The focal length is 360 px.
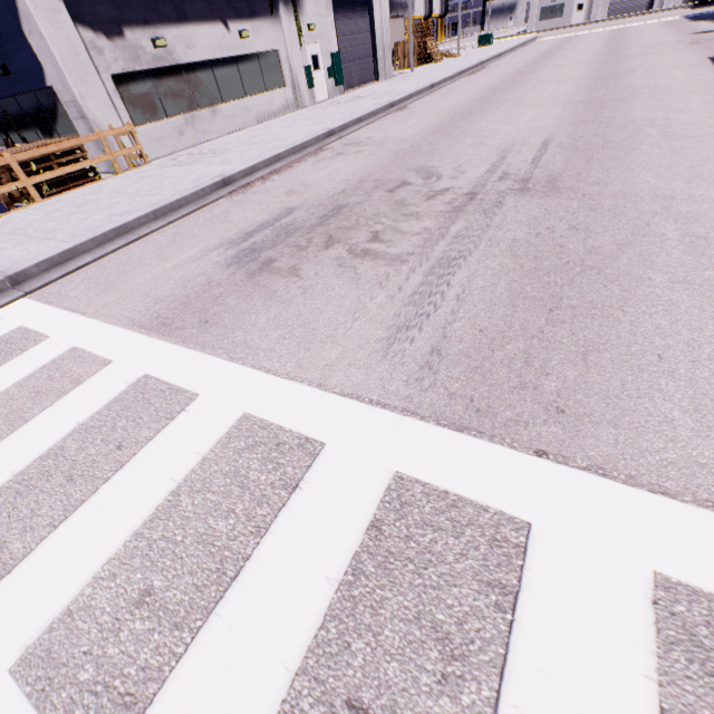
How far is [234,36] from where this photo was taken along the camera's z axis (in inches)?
593

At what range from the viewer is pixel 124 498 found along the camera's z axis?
8.45 feet

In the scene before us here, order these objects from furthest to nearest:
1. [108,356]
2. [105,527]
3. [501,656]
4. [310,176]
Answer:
1. [310,176]
2. [108,356]
3. [105,527]
4. [501,656]

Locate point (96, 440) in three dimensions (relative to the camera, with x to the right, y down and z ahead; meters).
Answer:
(-2.23, 0.71, 3.05)

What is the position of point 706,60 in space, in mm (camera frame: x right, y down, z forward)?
(12644, -10708, 12906)

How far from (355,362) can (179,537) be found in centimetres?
189

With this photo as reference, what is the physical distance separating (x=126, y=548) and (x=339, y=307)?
2833 mm

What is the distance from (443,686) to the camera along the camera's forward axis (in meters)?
1.59

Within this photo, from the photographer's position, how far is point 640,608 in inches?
66.8

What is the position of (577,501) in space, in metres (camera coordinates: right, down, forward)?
(1.30, 0.85, 2.10)

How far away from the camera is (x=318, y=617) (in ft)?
6.09

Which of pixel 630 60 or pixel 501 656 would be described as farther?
pixel 630 60

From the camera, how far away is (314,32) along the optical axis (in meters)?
18.9

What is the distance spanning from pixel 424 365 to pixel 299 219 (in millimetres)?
4529

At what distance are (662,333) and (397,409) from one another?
7.76 feet

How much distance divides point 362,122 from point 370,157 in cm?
547

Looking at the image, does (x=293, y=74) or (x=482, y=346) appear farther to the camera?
(x=293, y=74)

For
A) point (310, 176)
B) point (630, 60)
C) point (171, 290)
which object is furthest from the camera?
point (630, 60)

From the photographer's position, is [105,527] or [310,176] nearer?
[105,527]

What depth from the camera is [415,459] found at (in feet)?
8.10

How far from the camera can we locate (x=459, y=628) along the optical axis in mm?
1738

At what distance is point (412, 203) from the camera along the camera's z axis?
6.26 metres

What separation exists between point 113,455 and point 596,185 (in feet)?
24.0
